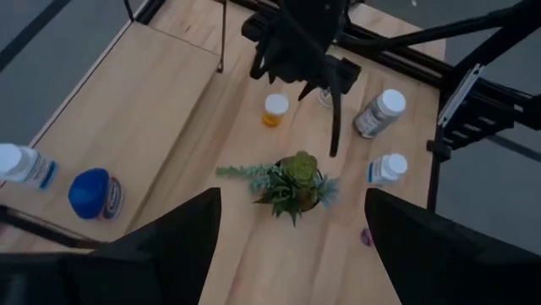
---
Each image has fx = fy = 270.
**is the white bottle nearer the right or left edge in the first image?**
left

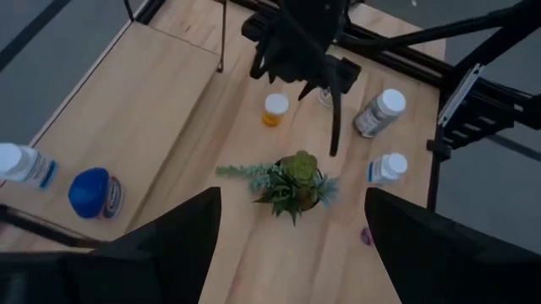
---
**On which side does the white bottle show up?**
left

